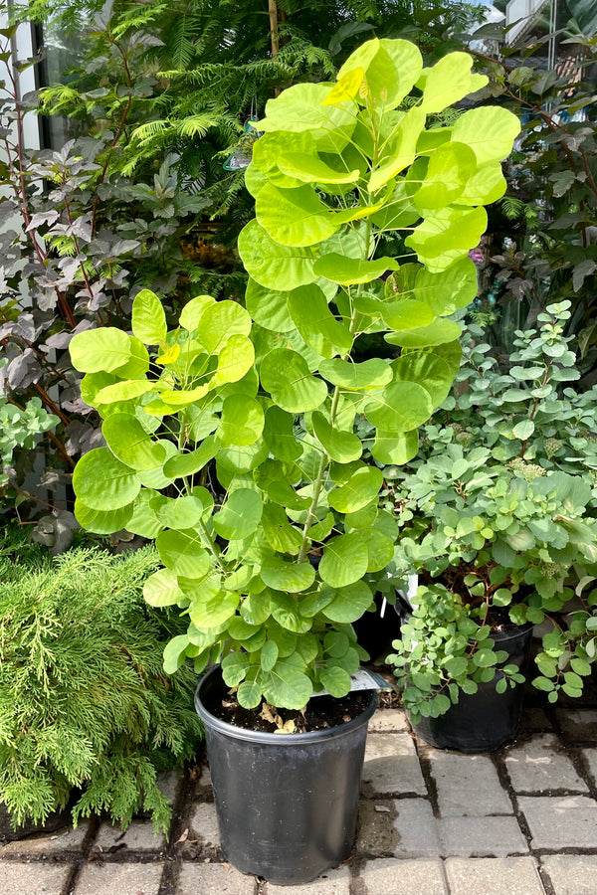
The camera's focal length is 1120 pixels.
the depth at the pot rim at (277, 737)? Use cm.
The camera is 154 cm from the pot rim at (277, 737).
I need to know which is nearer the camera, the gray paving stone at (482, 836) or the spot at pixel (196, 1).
It looks like the gray paving stone at (482, 836) is nearer.
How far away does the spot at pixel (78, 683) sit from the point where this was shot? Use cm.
Estimated at 167 cm.
